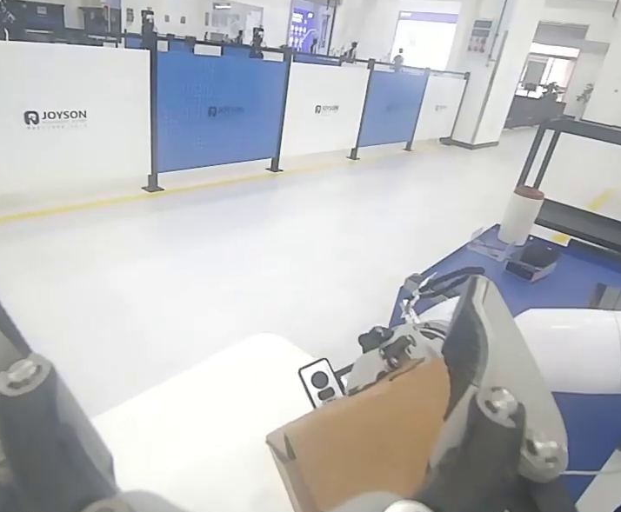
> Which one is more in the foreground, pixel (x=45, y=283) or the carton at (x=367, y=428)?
The carton at (x=367, y=428)
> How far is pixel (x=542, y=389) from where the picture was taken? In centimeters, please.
9.8 centimeters
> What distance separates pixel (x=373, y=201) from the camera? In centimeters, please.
393.2 centimeters
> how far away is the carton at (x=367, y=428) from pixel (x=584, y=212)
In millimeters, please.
1810 millimeters
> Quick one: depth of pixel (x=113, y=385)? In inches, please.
59.6 inches
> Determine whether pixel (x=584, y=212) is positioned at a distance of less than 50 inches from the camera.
Nope
